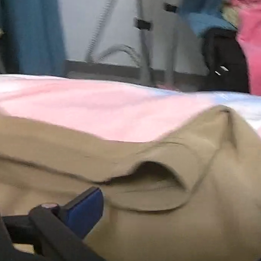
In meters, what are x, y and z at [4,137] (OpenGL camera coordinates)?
(-0.087, -0.005, -0.180)

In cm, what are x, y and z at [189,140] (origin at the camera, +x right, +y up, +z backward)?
(3.3, -0.6, -15.8)

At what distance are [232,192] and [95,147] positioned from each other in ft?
0.288

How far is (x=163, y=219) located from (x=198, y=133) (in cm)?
5.7

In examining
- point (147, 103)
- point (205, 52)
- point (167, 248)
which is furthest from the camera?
point (205, 52)

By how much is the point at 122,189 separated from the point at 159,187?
0.068ft

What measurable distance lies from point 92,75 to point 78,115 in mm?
1364

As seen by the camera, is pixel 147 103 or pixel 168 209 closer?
pixel 168 209

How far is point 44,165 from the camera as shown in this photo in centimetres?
16.3

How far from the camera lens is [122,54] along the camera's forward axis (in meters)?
1.458

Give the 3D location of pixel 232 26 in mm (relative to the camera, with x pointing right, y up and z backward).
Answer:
(343, 363, -875)

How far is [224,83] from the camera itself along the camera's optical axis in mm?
783

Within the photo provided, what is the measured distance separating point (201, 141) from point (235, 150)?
24 mm

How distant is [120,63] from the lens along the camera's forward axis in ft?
4.919

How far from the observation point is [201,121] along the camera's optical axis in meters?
0.175

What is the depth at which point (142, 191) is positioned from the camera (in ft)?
0.491

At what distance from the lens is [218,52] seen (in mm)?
819

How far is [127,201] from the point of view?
145 millimetres

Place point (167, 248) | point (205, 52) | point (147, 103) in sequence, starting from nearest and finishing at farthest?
point (167, 248)
point (147, 103)
point (205, 52)

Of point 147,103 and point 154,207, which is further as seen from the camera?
point 147,103

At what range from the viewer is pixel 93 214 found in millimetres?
117

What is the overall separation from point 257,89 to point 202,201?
639 mm
